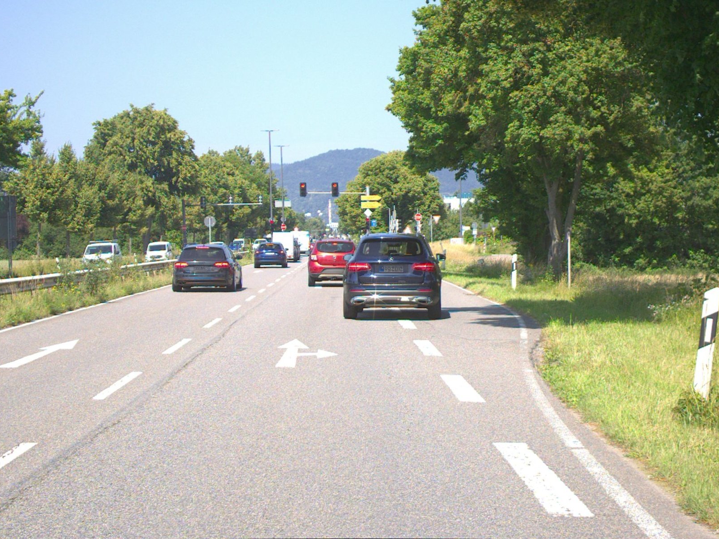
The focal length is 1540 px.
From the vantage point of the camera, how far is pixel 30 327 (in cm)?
2713

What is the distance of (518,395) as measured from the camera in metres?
15.4

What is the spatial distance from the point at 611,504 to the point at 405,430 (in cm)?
358

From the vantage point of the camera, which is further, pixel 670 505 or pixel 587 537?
pixel 670 505

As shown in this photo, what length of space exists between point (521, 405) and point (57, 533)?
7.05m

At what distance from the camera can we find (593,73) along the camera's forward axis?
41.4 meters

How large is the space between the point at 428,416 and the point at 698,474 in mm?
4143

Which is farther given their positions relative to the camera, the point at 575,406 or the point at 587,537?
the point at 575,406

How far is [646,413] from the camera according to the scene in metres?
12.8

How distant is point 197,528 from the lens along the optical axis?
8169 mm

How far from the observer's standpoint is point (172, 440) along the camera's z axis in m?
11.6

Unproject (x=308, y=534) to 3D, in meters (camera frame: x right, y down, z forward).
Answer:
(-0.27, 1.37, 8.01)

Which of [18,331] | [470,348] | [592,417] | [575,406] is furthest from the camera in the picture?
[18,331]

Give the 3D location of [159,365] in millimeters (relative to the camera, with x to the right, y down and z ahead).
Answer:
(-2410, 1155, 18583)

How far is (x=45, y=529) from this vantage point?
8.17 meters

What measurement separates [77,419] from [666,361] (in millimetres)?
8262

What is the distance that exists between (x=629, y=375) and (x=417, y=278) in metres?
11.0

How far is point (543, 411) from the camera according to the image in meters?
13.9

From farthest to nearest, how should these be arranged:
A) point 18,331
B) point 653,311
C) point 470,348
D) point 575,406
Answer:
point 653,311 → point 18,331 → point 470,348 → point 575,406

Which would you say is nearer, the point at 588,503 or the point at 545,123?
the point at 588,503

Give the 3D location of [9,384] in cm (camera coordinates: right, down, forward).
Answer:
(-371, 121, 1628)

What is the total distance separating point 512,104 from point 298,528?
35966mm

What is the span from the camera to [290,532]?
26.4 feet
